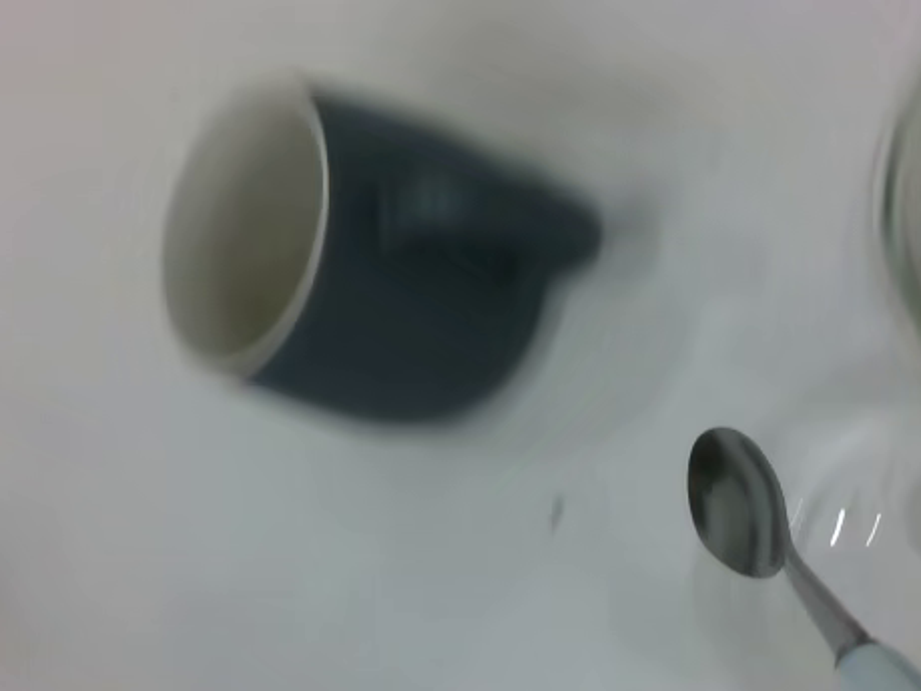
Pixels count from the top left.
the cup at column 360, row 266 breadth:
110 millimeters.
